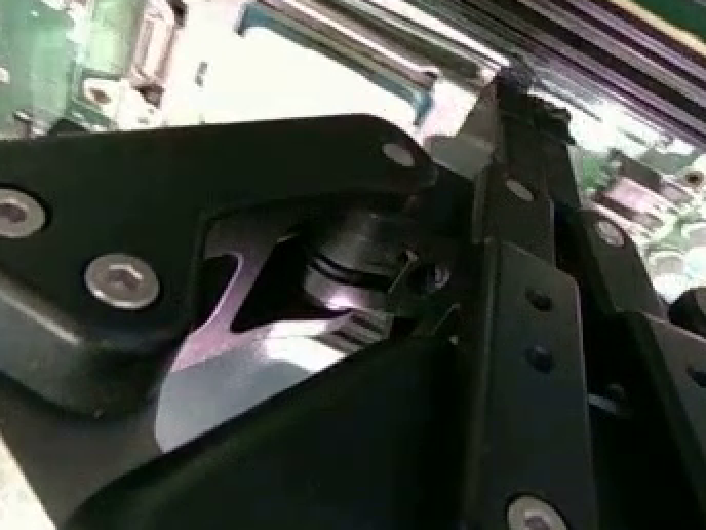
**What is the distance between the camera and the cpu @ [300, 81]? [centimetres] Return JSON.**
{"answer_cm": 17.0}

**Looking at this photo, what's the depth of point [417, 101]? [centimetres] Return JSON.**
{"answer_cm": 16.7}

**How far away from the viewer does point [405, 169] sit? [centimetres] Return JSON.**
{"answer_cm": 11.1}

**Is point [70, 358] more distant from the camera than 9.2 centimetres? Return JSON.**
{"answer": false}

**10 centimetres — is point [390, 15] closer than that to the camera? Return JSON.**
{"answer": false}

